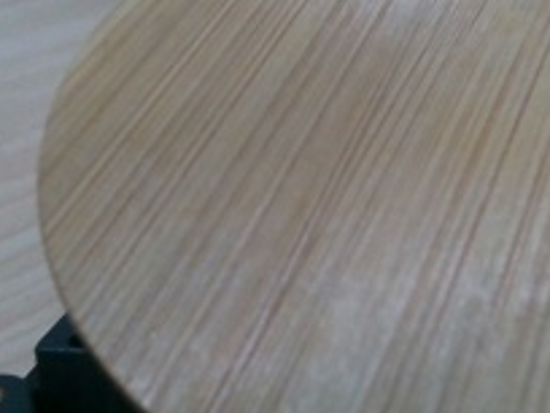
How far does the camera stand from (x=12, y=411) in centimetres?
7.5

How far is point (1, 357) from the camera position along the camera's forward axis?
0.520 ft

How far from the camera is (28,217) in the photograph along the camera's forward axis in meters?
0.182

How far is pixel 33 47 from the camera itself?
0.226 m

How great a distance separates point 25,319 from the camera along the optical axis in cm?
16.3

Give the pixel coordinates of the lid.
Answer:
(443, 217)
